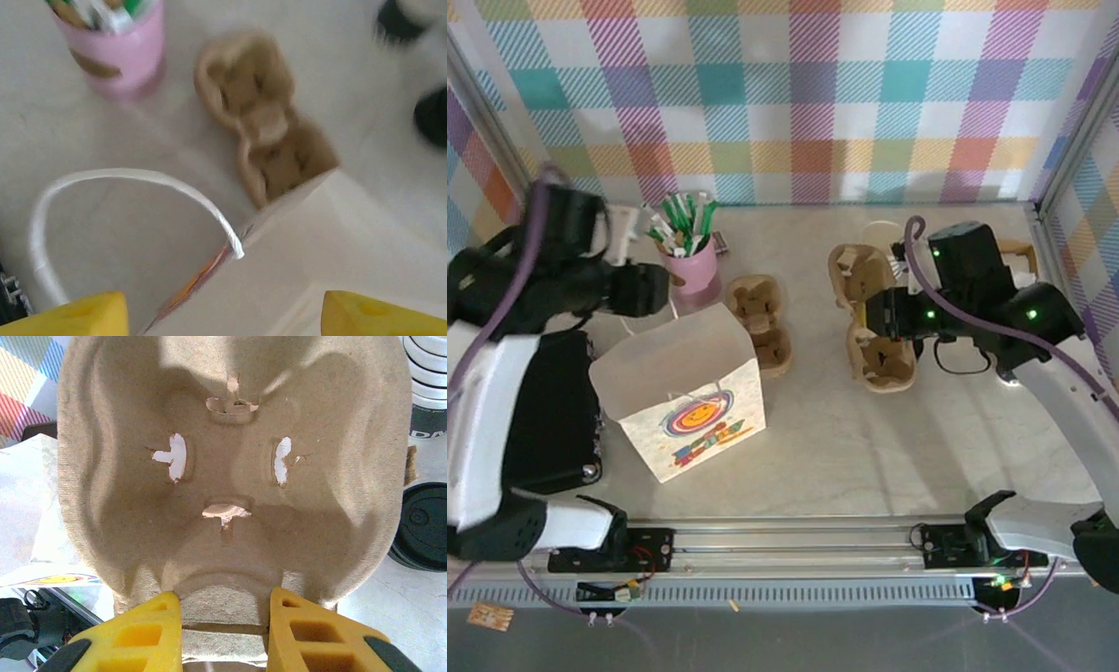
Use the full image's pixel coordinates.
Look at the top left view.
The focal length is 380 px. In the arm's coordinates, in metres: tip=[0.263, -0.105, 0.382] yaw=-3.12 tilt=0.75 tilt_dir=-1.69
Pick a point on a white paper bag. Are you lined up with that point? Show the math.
White paper bag: pixel (324, 283)
Where the gripper would land if lowered vertically: (180, 286)
Offset right in the image ≈ 0.069 m
Offset up in the image ≈ 0.006 m
Image right, in the arm's axes = (cos(yaw), sin(yaw)) = (cos(-3.12), sin(-3.12)) = (-1.000, -0.022)
Image up, in the arm's axes = (-sin(yaw), cos(yaw)) = (0.022, -1.000)
Move = offset right × image right + offset up × image up = 0.069 × (-1.000, -0.022) + 0.006 × (0.022, -1.000) = (-0.069, -0.008) m
Goal = tip + move = (0.263, -0.105) + (-0.069, -0.008) = (0.194, -0.113) m
Length of the move = √((-0.069)² + (-0.008)²) = 0.069 m
Lined up (within 0.02 m)? 0.069 ≥ 0.02, so no
